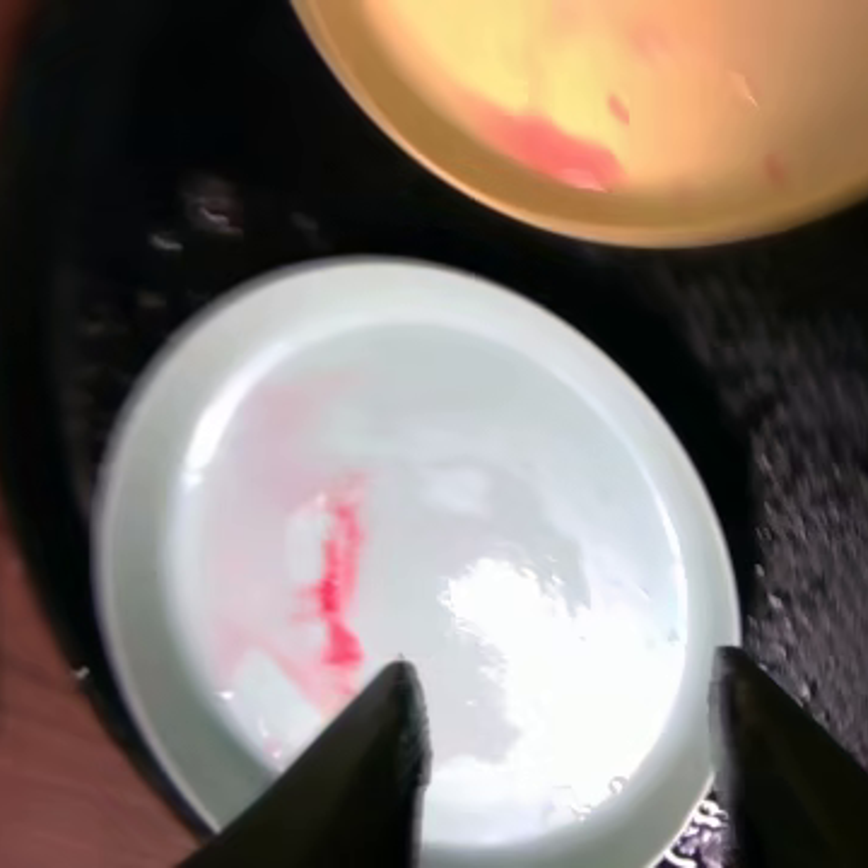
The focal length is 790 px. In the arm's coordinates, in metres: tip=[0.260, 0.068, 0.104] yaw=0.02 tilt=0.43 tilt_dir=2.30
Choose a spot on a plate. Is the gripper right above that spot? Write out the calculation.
Plate: at (403, 485)
Where the gripper would land: (668, 526)
Error right in the picture ≈ -0.074 m
Error up in the picture ≈ 0.005 m
Picture right, in the arm's axes = (cos(yaw), sin(yaw)) = (cos(0.02), sin(0.02)) = (1.000, 0.020)
Picture up, in the arm's axes = (-sin(yaw), cos(yaw)) = (-0.020, 1.000)
Move = error right · picture right + error up · picture up = -0.074 · (1.000, 0.020) + 0.005 · (-0.020, 1.000) = (-0.074, 0.004) m
New position = tip + move = (0.260, 0.068) + (-0.074, 0.004) = (0.186, 0.072) m
Distance to move = √((-0.074)² + 0.004²) = 0.074 m
Lined up (within 0.02 m)? 0.074 ≥ 0.02, so no
